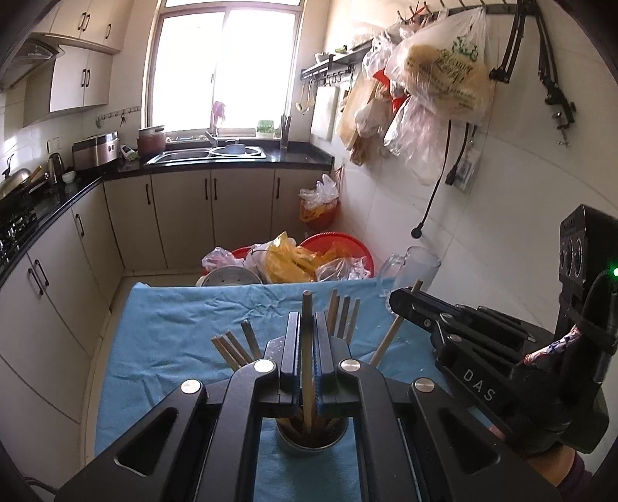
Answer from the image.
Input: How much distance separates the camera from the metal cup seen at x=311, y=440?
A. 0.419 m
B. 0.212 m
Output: B.
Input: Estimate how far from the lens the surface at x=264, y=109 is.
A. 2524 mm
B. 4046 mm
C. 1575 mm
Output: C.
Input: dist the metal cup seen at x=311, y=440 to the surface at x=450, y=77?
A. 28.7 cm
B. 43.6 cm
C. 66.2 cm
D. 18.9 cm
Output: C.
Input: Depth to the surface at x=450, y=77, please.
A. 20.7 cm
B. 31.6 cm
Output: B.
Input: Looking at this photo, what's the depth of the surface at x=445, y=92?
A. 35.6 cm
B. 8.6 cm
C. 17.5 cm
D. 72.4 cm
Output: A.
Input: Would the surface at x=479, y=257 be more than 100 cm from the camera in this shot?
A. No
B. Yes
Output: A.
